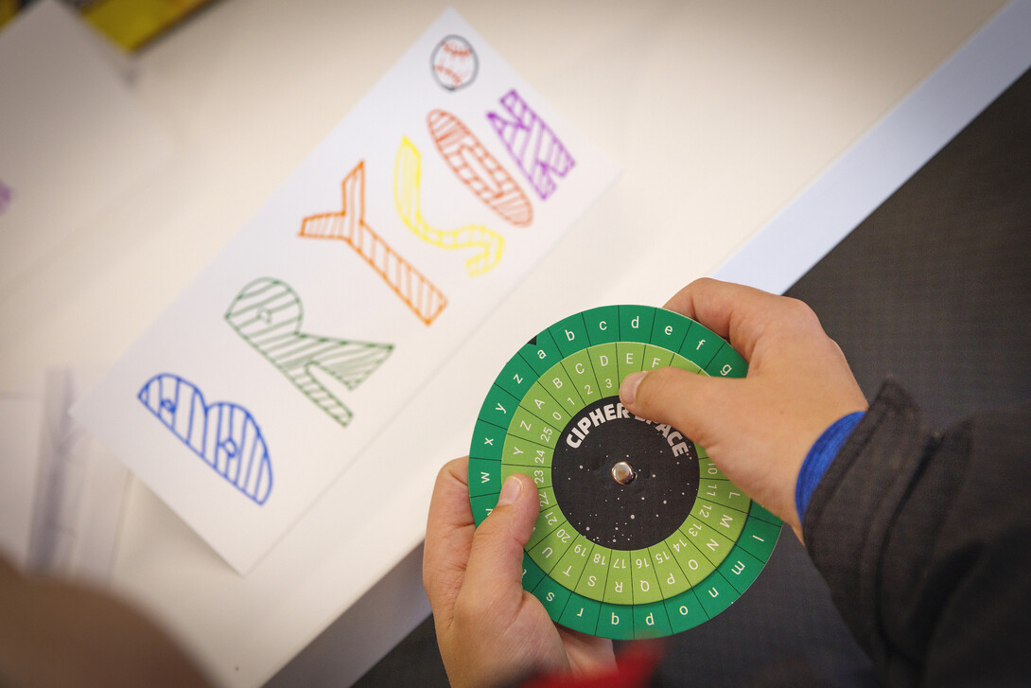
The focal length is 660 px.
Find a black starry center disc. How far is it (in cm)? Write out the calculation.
Location: (637, 487)
Opposite edges: (565, 427), (682, 524)
Size in the image = √((682 - 565)² + (524 - 427)²) = 152 px
Real size ≈ 5.7 cm
Depth = focal length × real size / size in the image = 660 × 5.7 / 152 = 24.8 cm
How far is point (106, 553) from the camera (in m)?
0.32
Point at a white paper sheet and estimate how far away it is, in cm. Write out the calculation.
Location: (347, 291)
Opposite edges: (162, 497), (529, 89)
Size in the image = √((529 - 162)² + (497 - 89)²) = 549 px
Real size ≈ 26.3 cm
Depth = focal length × real size / size in the image = 660 × 26.3 / 549 = 31.6 cm
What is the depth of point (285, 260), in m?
0.32
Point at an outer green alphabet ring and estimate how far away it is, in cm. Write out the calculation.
Location: (618, 479)
Opposite edges: (556, 324), (679, 630)
Size in the image = √((679 - 556)² + (630 - 324)²) = 330 px
Real size ≈ 12.5 cm
Depth = focal length × real size / size in the image = 660 × 12.5 / 330 = 25.0 cm
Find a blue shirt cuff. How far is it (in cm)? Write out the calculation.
Location: (822, 458)
Opposite edges: (795, 506), (857, 411)
Size in the image = √((857 - 795)² + (506 - 411)²) = 113 px
Real size ≈ 3.7 cm
Depth = focal length × real size / size in the image = 660 × 3.7 / 113 = 21.6 cm
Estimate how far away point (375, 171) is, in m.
0.32
